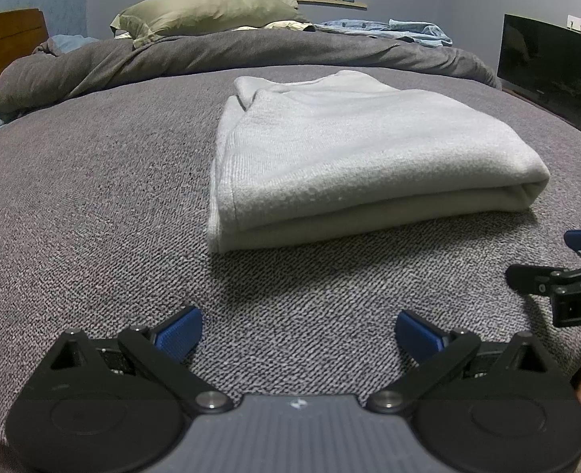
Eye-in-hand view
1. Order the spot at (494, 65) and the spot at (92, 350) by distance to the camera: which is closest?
the spot at (92, 350)
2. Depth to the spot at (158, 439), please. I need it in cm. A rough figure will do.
4cm
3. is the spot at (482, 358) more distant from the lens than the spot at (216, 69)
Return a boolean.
false
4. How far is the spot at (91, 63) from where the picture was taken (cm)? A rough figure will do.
69cm
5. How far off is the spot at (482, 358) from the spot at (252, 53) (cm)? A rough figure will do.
93cm
